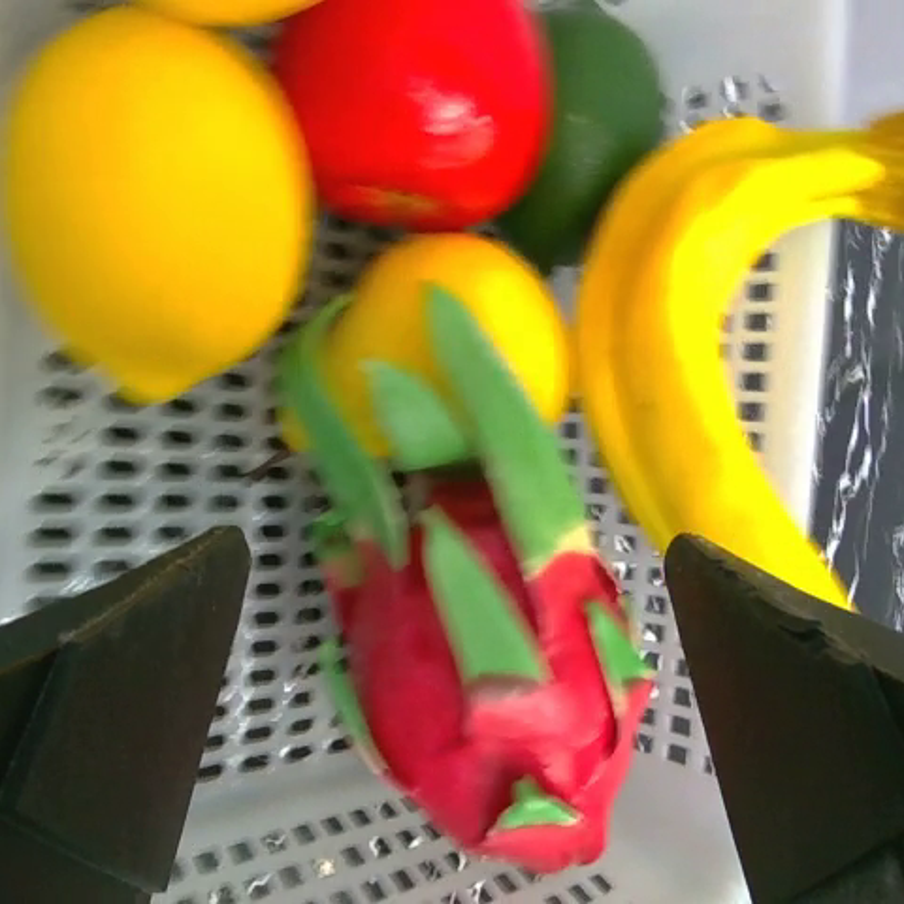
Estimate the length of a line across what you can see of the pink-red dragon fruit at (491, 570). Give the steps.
Real span ≈ 8.0 cm
Edges: (341, 631), (588, 532)
Apparent span = √((588 - 341)² + (631 - 532)²) = 266 px
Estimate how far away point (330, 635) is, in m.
0.250
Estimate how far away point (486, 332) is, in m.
0.197
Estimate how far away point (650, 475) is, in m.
0.204
